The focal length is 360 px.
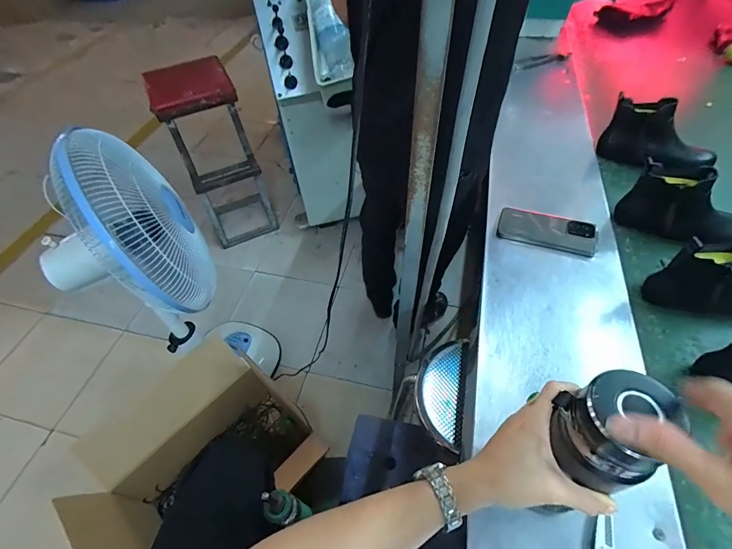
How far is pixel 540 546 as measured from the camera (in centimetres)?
40.7

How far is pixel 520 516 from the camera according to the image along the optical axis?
426 millimetres

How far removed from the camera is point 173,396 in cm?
107.3

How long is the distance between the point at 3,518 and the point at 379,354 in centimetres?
126.6

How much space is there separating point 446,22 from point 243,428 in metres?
1.273

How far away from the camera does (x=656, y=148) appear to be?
0.806m

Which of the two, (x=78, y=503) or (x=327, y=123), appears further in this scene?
(x=327, y=123)

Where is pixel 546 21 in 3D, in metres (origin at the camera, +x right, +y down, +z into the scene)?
(0.613, -0.859, 1.238)

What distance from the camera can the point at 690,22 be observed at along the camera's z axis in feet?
4.522

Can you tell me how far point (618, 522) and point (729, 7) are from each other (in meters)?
1.962

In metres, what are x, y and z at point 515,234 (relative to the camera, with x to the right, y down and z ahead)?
(0.284, -0.076, 0.690)

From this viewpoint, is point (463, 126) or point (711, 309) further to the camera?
point (711, 309)

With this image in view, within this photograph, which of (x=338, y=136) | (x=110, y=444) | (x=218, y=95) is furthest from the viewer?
(x=338, y=136)

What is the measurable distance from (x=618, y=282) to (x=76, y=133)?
0.984 metres

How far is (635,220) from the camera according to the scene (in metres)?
0.701

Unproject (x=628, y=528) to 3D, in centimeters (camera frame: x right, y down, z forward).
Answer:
(29.4, 28.5, 40.8)

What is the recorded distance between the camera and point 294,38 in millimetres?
1149

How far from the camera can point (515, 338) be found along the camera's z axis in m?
0.563

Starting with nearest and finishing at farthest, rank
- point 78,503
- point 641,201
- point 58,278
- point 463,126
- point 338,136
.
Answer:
point 463,126
point 641,201
point 58,278
point 78,503
point 338,136

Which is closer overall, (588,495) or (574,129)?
(588,495)

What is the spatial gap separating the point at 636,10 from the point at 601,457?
1620mm

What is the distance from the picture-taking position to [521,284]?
62.3 cm

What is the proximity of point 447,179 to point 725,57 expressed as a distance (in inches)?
52.18
